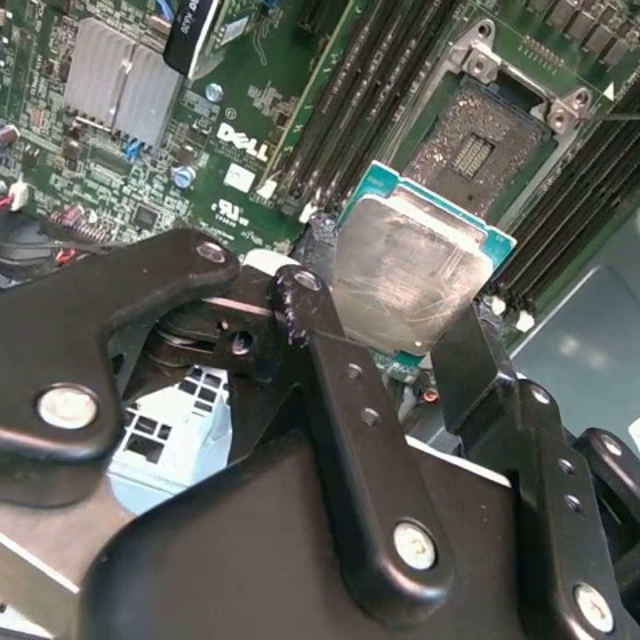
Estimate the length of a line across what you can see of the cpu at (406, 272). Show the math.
Real size ≈ 4.1 cm
Edge pixels: (336, 232), (465, 305)
Size in pixels = √((465 - 336)² + (305 - 232)²) = 148 px
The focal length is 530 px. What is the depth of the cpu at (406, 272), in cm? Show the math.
Distance = focal length · real size / size in pixels = 530 · 4.1 / 148 = 14.7 cm
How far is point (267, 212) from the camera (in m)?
0.279
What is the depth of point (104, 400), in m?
0.063
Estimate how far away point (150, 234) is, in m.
0.287
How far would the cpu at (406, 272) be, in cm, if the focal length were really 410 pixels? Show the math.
Distance = focal length · real size / size in pixels = 410 · 4.1 / 148 = 11.4 cm
